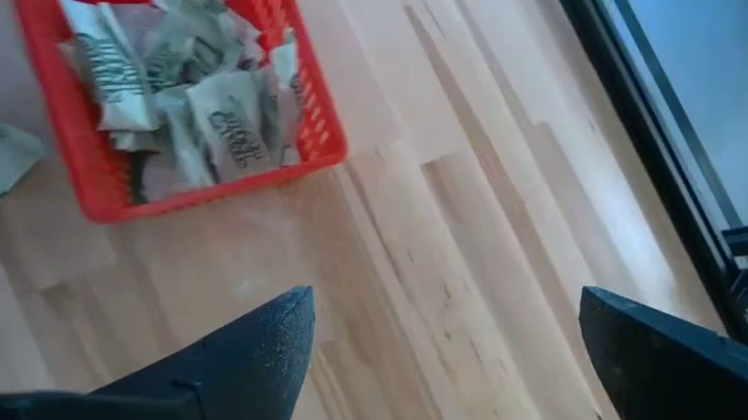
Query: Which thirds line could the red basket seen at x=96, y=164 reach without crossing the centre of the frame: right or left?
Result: left
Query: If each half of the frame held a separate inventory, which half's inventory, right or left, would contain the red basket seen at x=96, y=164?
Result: left
